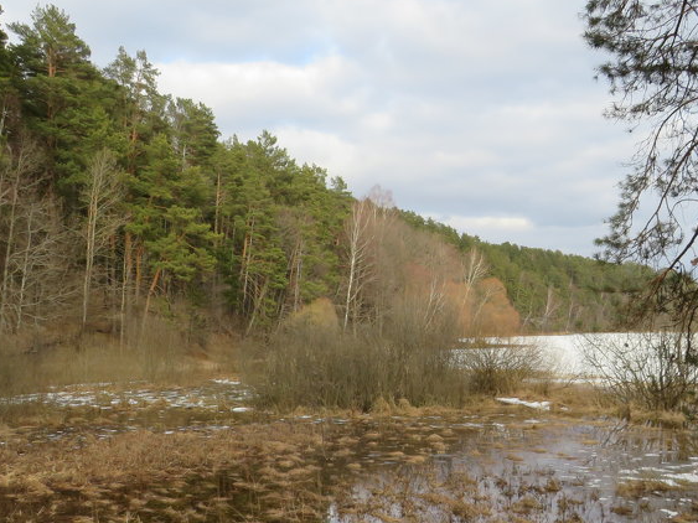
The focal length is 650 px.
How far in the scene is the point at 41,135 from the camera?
102 ft

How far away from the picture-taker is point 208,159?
1496 inches

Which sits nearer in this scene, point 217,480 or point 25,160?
point 217,480

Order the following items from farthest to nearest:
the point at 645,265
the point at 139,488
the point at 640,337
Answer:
the point at 640,337 > the point at 139,488 > the point at 645,265

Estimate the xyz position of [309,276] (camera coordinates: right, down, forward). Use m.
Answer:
(-2.06, 1.07, 38.24)

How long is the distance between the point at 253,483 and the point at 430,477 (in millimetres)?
2935

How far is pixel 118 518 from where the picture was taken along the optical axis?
845 centimetres

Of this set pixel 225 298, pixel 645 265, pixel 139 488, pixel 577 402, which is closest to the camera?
pixel 645 265

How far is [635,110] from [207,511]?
24.4 feet

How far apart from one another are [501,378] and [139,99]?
23319 millimetres

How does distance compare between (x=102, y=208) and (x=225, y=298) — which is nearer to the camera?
(x=102, y=208)

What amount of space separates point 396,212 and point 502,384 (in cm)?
2506

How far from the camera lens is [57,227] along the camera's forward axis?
27.7 metres

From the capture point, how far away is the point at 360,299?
37.8 m

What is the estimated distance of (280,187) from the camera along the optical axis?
132ft

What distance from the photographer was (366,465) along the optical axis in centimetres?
1178

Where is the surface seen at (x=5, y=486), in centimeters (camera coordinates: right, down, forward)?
(-483, 328, 979)

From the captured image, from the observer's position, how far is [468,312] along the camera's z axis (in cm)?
3739

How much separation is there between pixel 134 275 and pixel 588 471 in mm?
25952

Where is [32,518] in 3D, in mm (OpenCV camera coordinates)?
(-3813, 3200, 8286)

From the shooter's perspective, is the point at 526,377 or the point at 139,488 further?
the point at 526,377

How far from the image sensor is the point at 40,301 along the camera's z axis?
1018 inches

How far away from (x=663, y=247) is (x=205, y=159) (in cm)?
3578
